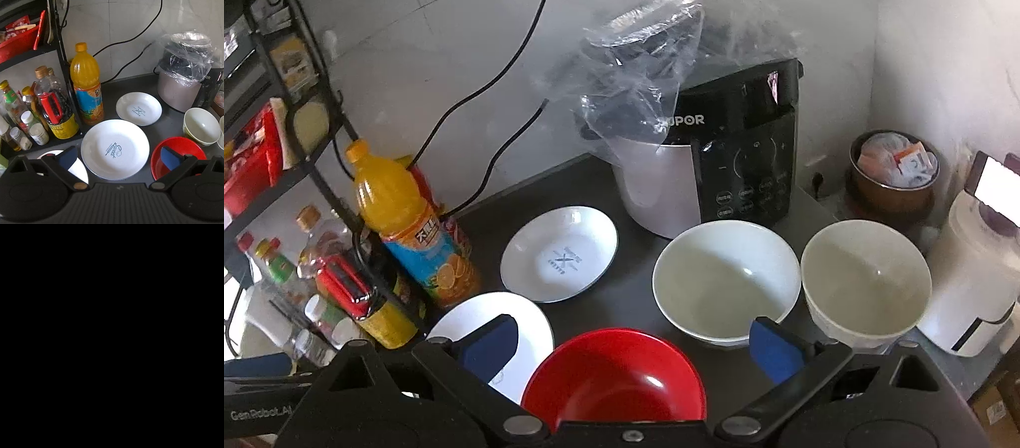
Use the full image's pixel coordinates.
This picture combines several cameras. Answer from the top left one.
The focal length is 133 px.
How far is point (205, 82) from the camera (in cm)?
35.6
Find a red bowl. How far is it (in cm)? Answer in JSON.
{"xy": [192, 148], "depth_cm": 34.4}
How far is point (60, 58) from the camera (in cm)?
26.6
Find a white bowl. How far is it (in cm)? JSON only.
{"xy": [201, 126], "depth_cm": 44.4}
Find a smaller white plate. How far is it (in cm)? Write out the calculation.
Position in the image: (138, 110)
Opposite edges: (118, 99), (160, 117)
Span in pixels = √((160 − 118)² + (117 − 99)²) = 46 px
True span ≈ 17.7 cm
Distance from the camera = focal length × true span ÷ span in pixels = 133 × 17.7 ÷ 46 = 51.2 cm
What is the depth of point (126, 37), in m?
0.456
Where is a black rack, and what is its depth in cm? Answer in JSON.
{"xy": [58, 41], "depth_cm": 23.3}
